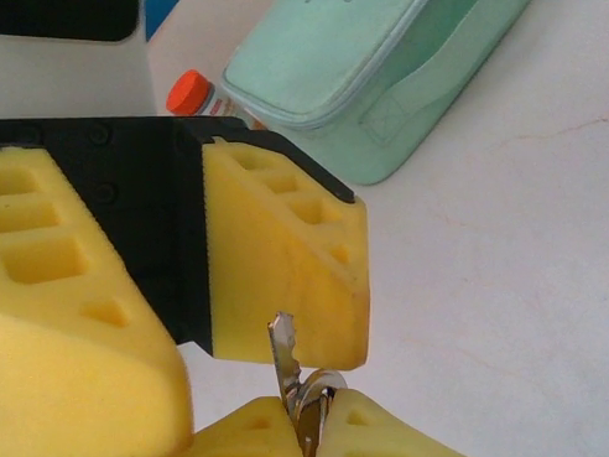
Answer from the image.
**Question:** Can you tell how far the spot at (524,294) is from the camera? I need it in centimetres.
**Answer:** 28.4

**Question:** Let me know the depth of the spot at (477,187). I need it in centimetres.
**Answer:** 34.2

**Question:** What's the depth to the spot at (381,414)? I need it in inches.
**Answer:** 3.2

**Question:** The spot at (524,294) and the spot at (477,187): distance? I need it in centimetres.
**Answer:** 8.9

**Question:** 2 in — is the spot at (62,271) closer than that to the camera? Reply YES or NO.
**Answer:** NO

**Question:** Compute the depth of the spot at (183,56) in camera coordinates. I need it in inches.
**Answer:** 25.4

